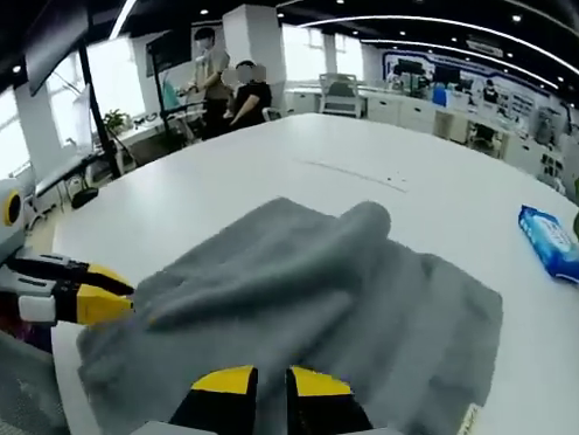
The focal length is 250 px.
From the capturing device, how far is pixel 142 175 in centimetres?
61.0

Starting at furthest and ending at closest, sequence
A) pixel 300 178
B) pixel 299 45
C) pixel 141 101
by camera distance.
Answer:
pixel 299 45 > pixel 141 101 > pixel 300 178

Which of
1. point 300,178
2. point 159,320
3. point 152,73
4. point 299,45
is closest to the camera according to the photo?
point 159,320

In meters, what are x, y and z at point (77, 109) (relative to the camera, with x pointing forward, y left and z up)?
(0.540, 0.688, 0.404)

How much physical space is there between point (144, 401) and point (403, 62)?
5.79 m

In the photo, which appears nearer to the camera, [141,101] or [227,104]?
[227,104]

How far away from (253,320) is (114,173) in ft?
2.93

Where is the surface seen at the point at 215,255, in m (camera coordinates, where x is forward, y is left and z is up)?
(0.286, 0.089, -0.045)

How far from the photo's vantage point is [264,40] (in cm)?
366.8

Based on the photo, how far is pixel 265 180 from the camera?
18.20 inches

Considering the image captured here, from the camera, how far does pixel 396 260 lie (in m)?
0.26

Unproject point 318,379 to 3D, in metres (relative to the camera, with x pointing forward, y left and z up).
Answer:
(0.084, -0.013, -0.065)

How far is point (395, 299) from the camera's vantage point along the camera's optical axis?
0.21 meters

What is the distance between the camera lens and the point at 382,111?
2.40m

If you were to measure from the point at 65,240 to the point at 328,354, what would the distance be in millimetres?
552

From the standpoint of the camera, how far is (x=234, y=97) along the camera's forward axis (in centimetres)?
227.3

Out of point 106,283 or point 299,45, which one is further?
point 299,45

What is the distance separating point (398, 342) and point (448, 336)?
0.06 metres

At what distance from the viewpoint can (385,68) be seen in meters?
4.86

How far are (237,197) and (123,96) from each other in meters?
3.90

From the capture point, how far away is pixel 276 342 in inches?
6.51

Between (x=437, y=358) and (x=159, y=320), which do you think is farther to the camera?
(x=159, y=320)

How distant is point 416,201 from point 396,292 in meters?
0.21
